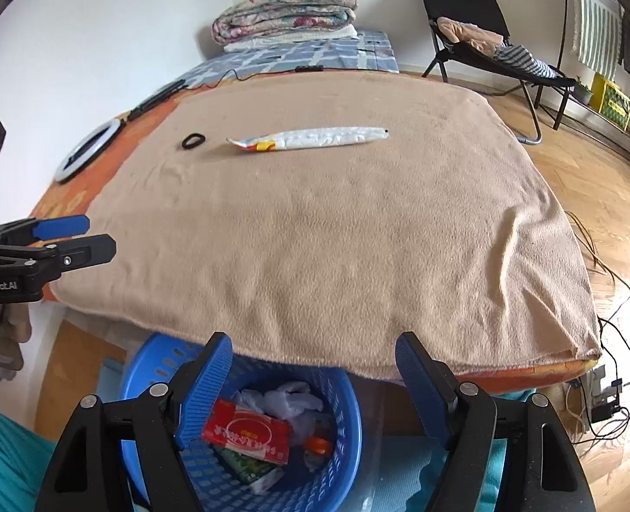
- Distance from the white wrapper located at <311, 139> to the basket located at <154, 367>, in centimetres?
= 32.3
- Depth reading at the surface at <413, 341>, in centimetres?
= 10.1
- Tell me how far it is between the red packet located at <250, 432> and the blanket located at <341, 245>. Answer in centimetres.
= 31.0
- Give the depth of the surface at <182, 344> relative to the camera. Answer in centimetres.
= 27.1
